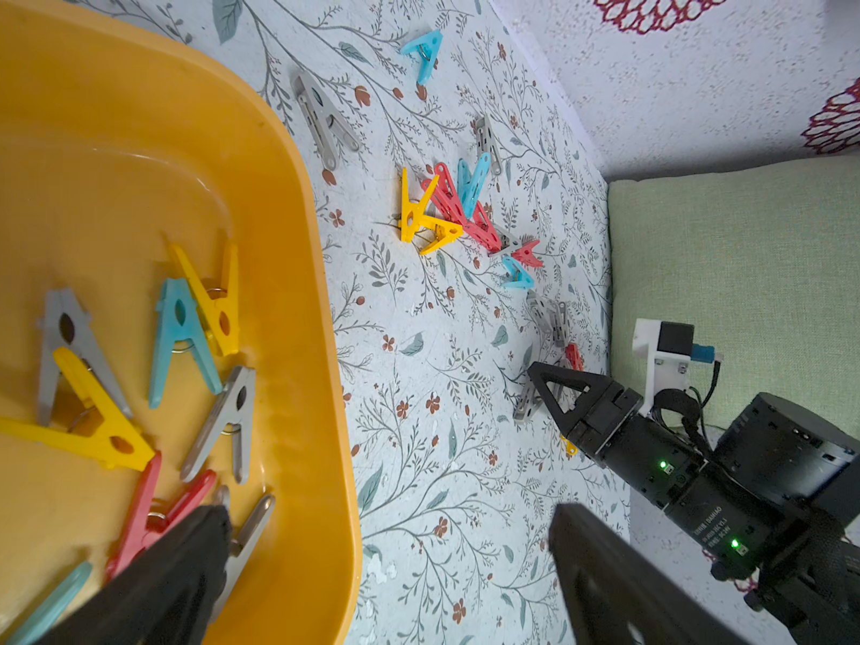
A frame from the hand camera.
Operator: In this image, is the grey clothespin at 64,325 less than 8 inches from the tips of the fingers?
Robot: yes
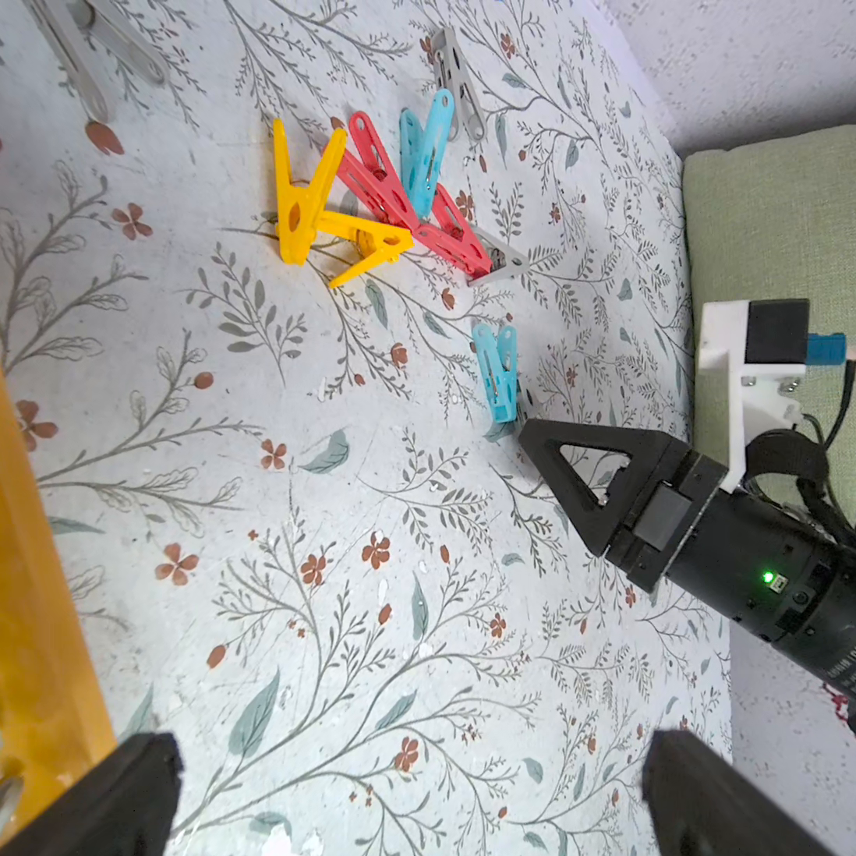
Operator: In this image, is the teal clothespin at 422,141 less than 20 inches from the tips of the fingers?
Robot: yes
